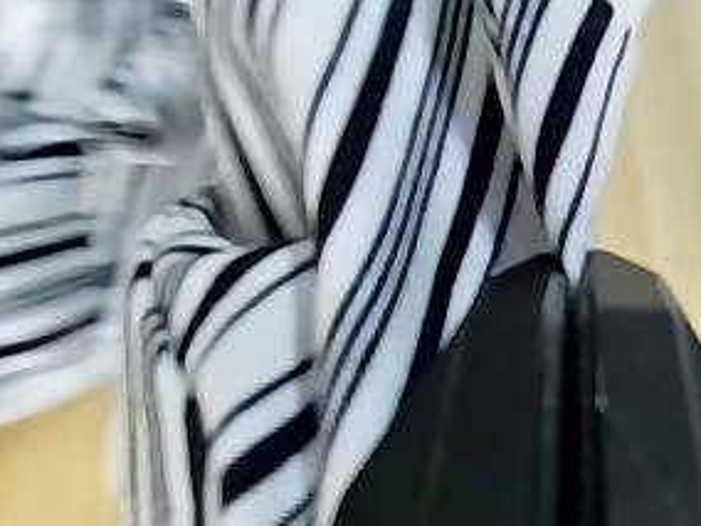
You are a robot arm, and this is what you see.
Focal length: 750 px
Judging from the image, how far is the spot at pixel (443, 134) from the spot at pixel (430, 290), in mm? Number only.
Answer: 23
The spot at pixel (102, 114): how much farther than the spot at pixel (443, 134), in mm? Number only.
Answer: 93
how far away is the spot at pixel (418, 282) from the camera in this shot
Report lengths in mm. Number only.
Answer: 102
